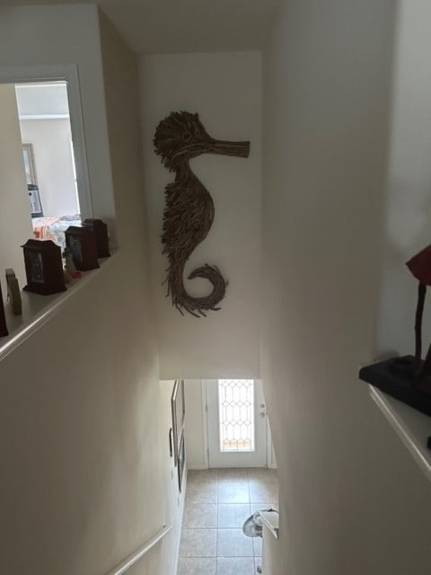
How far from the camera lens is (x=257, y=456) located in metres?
5.66

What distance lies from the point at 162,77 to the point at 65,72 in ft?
2.94

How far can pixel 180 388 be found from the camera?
492 cm

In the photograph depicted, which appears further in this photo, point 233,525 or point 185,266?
point 233,525

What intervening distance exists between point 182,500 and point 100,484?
11.3 feet

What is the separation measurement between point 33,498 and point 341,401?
0.86 m

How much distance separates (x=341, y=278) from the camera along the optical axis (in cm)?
110

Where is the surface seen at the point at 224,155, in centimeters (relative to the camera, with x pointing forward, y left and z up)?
(290, -6, 84)

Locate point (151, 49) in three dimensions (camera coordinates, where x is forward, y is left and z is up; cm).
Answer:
(264, 37, 138)

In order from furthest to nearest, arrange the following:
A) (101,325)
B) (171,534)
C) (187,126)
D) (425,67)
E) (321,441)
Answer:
(171,534) > (187,126) > (101,325) > (321,441) > (425,67)

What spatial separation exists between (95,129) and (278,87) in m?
0.86

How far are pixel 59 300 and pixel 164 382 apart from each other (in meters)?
2.42

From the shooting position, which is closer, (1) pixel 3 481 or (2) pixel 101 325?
(1) pixel 3 481

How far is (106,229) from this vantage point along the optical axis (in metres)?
2.08

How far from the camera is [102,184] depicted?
2.17m

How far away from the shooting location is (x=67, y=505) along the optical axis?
4.91 ft

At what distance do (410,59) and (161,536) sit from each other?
3146 mm

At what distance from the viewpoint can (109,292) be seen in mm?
2088

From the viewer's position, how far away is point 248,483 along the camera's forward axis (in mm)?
5414

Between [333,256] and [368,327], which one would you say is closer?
[368,327]

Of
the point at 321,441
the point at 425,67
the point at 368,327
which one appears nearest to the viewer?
the point at 425,67

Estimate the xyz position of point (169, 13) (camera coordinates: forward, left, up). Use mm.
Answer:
(2096, 213, 1261)

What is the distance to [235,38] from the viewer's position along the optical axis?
2.48 meters
